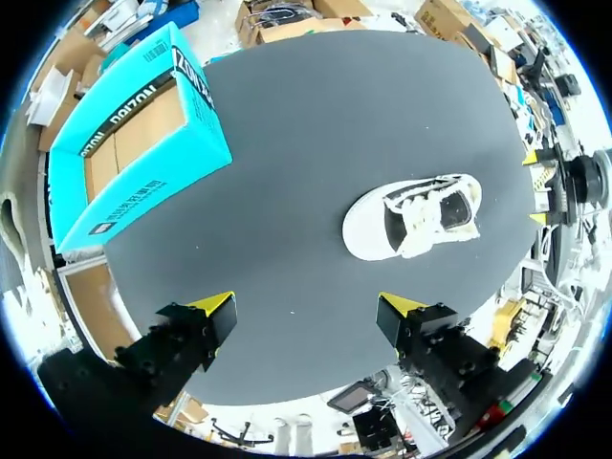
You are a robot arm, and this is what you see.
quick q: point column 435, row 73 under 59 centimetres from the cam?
Yes
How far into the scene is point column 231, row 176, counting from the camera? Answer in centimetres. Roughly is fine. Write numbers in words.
Twenty-eight centimetres
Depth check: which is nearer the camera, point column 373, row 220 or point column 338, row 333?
Point column 373, row 220
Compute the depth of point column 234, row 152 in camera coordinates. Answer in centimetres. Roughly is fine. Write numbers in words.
Twenty-seven centimetres
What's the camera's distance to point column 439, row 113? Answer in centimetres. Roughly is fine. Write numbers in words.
Twenty-nine centimetres
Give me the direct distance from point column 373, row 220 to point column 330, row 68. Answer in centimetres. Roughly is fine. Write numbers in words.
Twenty-seven centimetres
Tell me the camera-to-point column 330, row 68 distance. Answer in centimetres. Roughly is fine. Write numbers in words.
Twenty-seven centimetres
